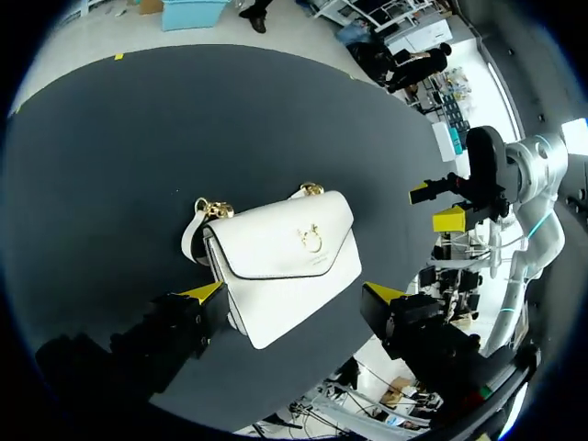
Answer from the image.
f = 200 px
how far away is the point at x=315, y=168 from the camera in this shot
Roughly 32.4 cm from the viewpoint.
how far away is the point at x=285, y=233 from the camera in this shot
Roughly 20.3 cm from the viewpoint.
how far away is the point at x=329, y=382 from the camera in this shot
Roughly 88.1 cm from the viewpoint.
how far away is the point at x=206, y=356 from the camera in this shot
Roughly 19.1 cm from the viewpoint.
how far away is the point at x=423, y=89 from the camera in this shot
Roughly 330.5 cm from the viewpoint.
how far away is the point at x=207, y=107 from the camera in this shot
Roughly 22.2 cm from the viewpoint.
